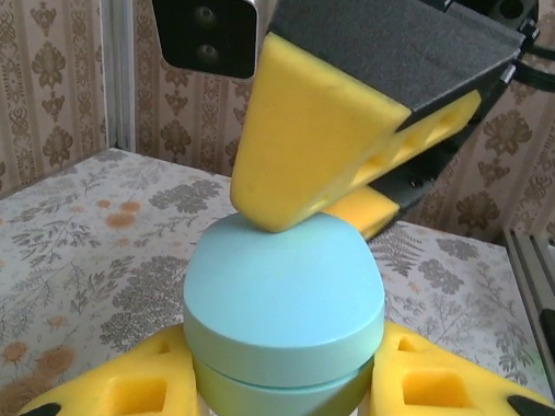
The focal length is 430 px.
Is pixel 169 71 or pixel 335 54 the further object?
pixel 169 71

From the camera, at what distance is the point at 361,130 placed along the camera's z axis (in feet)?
0.274

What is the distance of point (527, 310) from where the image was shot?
0.524 m

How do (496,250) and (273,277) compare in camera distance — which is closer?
(273,277)

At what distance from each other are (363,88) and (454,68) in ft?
0.068

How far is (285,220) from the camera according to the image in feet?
0.306

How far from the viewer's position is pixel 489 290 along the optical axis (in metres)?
0.550

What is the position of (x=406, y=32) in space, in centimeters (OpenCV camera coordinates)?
(2.8, -3.8, 9.0)

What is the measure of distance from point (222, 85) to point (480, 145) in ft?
1.446

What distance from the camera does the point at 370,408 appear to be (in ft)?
0.212

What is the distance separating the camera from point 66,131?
73.2 centimetres

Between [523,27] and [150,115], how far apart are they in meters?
0.789

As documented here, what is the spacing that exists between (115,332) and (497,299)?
449 millimetres

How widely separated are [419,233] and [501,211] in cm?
15.4

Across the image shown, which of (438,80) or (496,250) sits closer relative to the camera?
(438,80)

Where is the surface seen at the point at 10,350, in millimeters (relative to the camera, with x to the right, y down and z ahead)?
(-238, 127, 377)

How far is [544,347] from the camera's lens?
1.538 feet

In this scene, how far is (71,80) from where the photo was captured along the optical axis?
28.05 inches

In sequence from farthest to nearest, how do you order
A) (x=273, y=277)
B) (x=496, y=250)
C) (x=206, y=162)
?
(x=206, y=162), (x=496, y=250), (x=273, y=277)

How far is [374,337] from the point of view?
7.5 centimetres

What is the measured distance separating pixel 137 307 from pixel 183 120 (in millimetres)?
456

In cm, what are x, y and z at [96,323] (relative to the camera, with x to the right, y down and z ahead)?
(-17.8, 11.3, 41.9)

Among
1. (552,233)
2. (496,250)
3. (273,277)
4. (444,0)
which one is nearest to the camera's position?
(273,277)
